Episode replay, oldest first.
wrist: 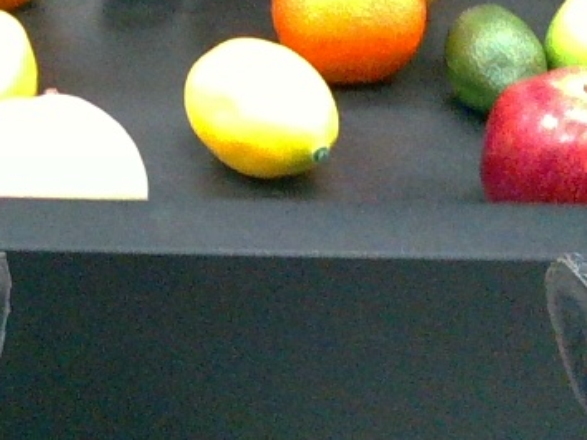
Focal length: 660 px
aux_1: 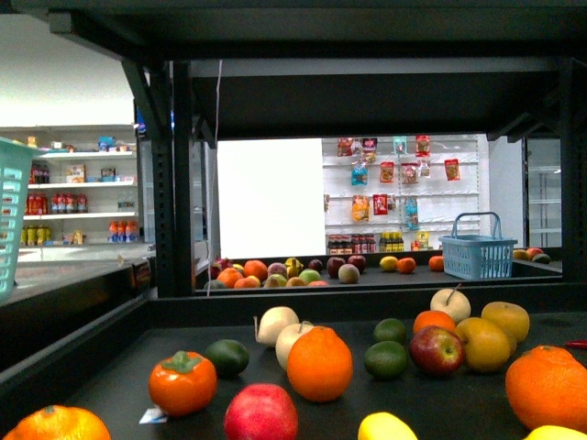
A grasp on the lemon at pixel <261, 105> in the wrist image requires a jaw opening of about 3.1in.
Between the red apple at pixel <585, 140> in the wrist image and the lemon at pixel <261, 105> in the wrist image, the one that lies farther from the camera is the lemon.
